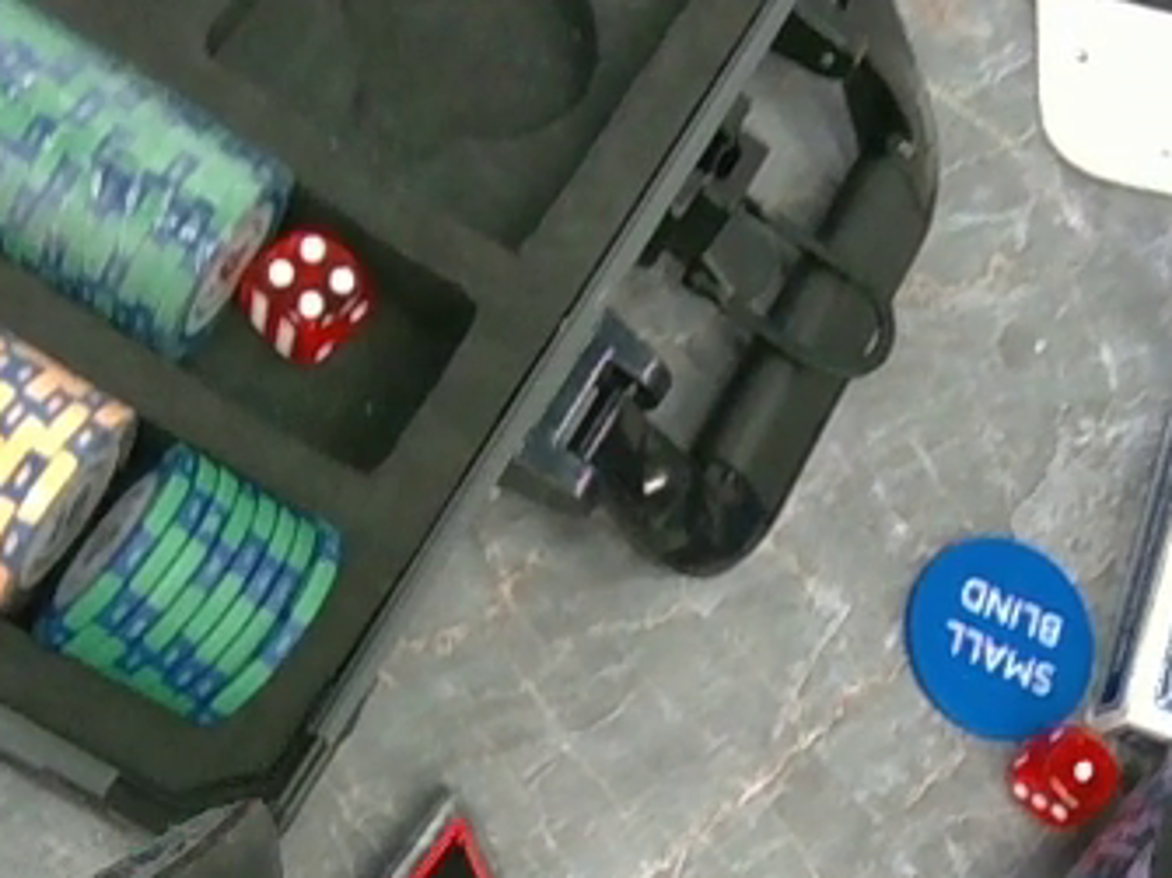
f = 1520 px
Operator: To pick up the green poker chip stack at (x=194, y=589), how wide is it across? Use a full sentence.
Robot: The true width of the green poker chip stack at (x=194, y=589) is 3.7 cm.
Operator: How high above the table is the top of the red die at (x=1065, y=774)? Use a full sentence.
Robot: Measured up from the table, the highest point of the red die at (x=1065, y=774) is at 1.7 cm.
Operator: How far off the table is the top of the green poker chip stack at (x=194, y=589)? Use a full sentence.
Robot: The top of the green poker chip stack at (x=194, y=589) is 6.7 cm above the table.
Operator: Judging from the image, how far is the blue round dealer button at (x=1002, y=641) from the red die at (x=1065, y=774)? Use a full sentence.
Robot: The distance from the blue round dealer button at (x=1002, y=641) to the red die at (x=1065, y=774) is 3.5 cm.
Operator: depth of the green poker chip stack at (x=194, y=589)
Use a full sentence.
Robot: From the viewpoint of this photo, the green poker chip stack at (x=194, y=589) is 23.5 cm away.
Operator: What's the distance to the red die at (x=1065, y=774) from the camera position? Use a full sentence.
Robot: The camera sees the red die at (x=1065, y=774) at a depth of 34.0 cm.
